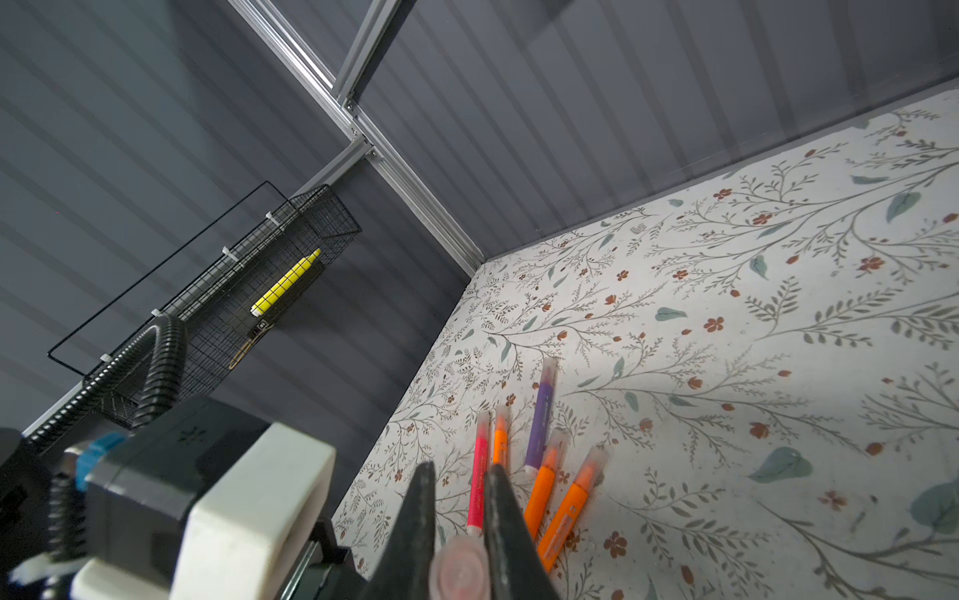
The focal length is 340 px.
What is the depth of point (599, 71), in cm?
45.6
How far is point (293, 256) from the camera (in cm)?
62.3
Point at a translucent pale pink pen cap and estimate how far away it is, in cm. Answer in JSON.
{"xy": [594, 463], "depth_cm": 29.2}
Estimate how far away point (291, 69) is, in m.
0.67
